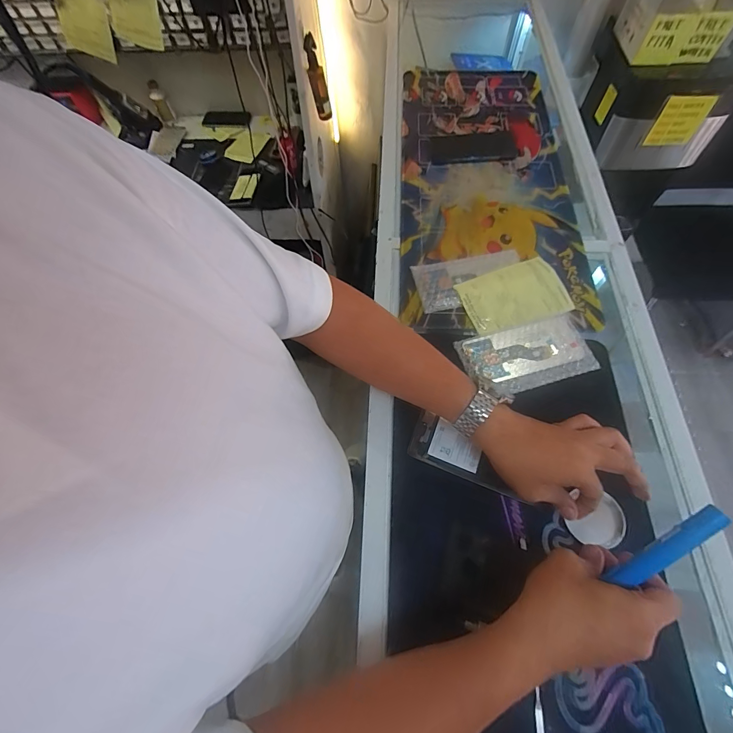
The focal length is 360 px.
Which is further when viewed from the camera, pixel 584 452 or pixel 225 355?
pixel 584 452

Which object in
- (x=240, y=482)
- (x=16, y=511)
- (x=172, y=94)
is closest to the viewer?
(x=16, y=511)

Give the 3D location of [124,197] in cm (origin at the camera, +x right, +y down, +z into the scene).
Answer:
(-14.4, -10.1, 21.5)

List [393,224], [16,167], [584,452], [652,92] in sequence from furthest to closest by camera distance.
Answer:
[652,92]
[393,224]
[584,452]
[16,167]

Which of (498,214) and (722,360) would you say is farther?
(722,360)

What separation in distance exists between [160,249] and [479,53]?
1.279 m

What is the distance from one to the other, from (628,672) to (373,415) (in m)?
0.366

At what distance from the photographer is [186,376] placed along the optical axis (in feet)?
0.792

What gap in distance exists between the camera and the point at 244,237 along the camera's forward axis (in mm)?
313

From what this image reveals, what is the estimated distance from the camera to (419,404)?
0.405 meters

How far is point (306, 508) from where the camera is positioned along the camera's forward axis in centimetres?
34.1

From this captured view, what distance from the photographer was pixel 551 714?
346 millimetres

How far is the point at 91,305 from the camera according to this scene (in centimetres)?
19.0

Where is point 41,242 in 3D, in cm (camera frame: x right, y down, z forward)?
(-16.0, -6.1, 17.7)

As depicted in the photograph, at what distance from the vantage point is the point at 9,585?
0.152 m

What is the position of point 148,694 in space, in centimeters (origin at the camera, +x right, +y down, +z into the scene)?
(-11.8, 17.7, 19.5)

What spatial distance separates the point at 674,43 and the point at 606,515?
113.8cm

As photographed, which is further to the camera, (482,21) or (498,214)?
(482,21)

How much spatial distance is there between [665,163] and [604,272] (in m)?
0.767

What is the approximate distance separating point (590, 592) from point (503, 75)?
0.981m

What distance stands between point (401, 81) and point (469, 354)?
2.297ft

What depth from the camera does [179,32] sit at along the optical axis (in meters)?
0.991

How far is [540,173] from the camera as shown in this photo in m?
0.670
